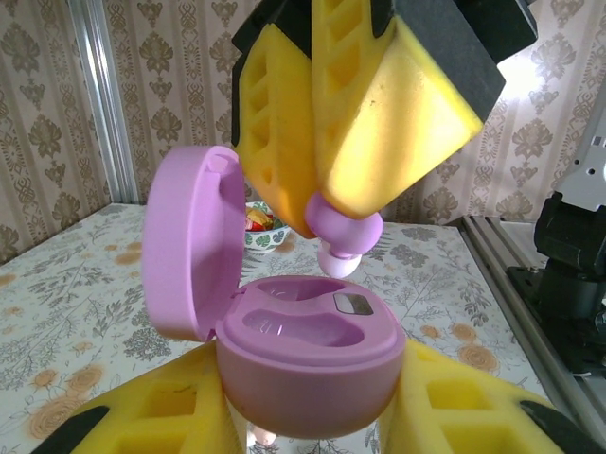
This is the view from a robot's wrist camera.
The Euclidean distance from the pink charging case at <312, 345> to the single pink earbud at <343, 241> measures 3 centimetres.
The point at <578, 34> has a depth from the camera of 59 centimetres.
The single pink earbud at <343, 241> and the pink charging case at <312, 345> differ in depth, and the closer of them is the pink charging case.
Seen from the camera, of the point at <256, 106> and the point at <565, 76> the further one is the point at <565, 76>.
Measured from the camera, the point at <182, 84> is 71 centimetres away.
